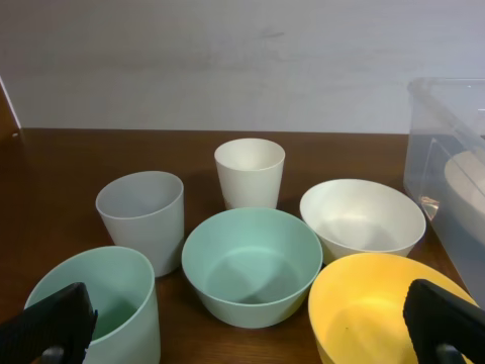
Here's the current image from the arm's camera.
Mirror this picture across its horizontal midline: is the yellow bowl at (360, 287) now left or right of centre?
right

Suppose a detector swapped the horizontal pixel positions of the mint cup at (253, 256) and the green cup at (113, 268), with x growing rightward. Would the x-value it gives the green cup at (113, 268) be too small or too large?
too large

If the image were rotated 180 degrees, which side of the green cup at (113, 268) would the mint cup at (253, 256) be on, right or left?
left

